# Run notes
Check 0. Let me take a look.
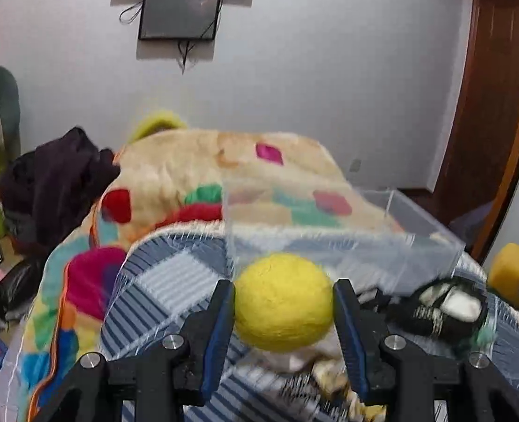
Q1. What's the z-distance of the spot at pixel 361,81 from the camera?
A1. 1.608 m

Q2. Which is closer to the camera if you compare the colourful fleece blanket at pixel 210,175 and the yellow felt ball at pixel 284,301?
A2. The yellow felt ball

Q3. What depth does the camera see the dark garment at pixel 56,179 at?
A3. 0.567 m

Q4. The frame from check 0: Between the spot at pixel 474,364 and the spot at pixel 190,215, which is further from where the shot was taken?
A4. The spot at pixel 190,215

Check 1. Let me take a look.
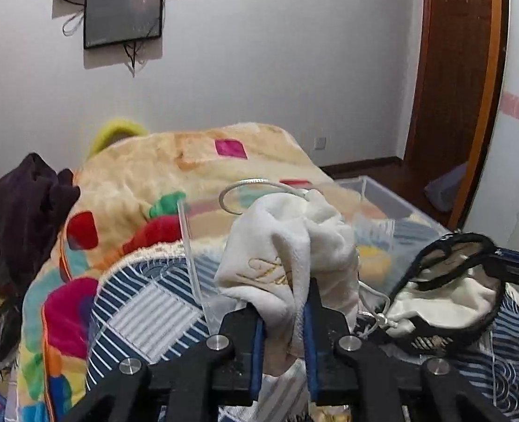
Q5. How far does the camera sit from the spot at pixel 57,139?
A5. 1.186 m

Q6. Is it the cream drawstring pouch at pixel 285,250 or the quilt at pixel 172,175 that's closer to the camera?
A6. The cream drawstring pouch

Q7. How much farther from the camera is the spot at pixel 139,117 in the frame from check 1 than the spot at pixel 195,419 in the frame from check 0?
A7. 1.184 m

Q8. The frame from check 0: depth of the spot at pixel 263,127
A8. 1.612 m

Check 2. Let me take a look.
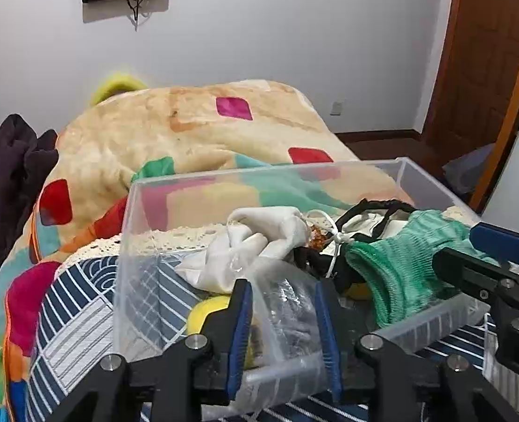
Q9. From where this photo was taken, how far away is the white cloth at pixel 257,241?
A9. 0.176 m

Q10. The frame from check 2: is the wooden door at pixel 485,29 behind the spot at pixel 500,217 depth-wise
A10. Yes

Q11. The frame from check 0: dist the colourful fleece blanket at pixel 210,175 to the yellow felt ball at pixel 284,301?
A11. 0.626 m

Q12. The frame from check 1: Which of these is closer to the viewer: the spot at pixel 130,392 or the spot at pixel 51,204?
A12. The spot at pixel 130,392

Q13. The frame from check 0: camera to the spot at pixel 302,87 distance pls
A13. 1.545 m

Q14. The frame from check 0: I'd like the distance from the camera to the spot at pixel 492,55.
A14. 1.348 m

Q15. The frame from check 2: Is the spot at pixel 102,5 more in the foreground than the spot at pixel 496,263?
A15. No

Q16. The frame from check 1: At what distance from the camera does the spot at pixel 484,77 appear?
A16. 1.311 m

